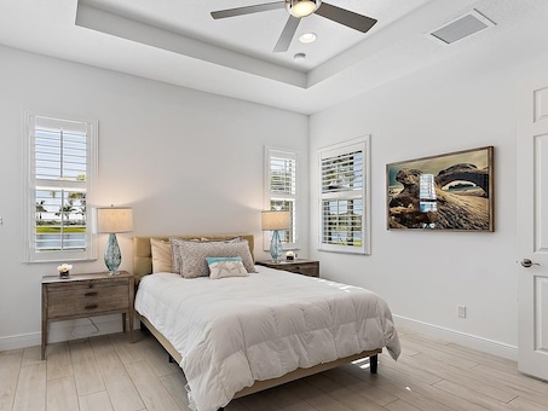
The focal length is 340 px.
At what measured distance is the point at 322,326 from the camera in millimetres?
2449

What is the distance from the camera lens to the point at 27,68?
3225 mm

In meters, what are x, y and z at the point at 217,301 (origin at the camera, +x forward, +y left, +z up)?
(2.38, 0.41, -0.68)

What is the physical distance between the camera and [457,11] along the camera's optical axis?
304cm

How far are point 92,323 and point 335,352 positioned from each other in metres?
2.56

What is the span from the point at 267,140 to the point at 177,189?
160 cm

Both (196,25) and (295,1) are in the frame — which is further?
(196,25)

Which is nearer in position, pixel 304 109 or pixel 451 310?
pixel 451 310

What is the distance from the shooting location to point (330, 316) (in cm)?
251

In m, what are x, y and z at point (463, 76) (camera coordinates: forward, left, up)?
(3.72, -1.84, 1.26)

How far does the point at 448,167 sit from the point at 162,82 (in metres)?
3.30

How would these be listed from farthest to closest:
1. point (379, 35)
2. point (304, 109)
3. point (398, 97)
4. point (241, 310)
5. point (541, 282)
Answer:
point (304, 109) > point (398, 97) > point (379, 35) > point (541, 282) > point (241, 310)

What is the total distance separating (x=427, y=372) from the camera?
116 inches

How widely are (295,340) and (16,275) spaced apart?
2771 millimetres

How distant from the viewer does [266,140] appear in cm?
503

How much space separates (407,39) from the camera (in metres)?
3.45

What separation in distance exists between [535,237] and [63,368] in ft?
13.2

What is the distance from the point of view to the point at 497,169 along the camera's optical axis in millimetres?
3436

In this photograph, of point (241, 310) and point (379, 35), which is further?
point (379, 35)

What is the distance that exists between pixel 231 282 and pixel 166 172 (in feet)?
5.57

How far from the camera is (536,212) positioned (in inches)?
119

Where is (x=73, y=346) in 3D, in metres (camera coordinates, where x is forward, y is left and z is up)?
(3.17, 2.01, -1.41)

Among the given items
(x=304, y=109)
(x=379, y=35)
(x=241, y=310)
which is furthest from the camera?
(x=304, y=109)
